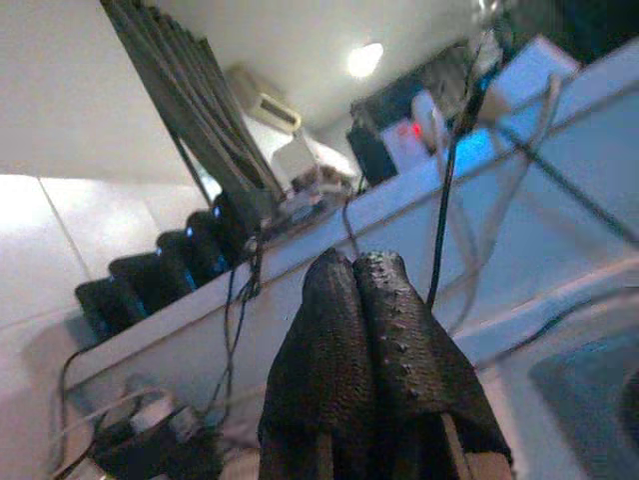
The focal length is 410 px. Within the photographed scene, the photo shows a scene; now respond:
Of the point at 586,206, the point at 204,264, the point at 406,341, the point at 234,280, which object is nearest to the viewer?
the point at 406,341

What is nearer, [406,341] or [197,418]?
[406,341]

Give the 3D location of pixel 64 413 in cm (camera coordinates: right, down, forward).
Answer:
(-40.1, 27.4, 62.5)

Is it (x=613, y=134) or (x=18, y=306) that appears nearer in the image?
(x=613, y=134)

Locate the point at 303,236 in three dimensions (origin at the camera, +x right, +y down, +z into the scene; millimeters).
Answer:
(-23, -2, 497)

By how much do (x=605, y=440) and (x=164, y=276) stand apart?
0.58 m

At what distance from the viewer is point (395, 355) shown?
0.201 ft

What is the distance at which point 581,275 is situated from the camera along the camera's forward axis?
1.428 ft

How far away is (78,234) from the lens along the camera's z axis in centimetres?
81.2

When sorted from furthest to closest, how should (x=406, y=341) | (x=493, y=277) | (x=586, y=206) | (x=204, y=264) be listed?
(x=204, y=264)
(x=493, y=277)
(x=586, y=206)
(x=406, y=341)

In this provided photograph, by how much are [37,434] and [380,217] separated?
583 mm

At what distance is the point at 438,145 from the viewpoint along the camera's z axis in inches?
17.62

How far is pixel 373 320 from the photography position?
0.225 feet

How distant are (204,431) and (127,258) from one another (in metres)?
0.30

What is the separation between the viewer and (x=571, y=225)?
424mm

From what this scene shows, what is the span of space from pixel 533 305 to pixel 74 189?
0.89 m

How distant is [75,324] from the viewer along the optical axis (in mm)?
713

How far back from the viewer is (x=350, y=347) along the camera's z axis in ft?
0.20

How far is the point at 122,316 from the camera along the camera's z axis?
0.66 meters

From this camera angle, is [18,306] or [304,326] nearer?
[304,326]

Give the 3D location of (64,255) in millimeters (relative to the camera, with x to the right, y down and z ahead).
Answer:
(-487, 33, 761)

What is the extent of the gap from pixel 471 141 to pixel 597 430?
11.20 inches

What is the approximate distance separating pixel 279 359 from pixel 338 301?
0.01m
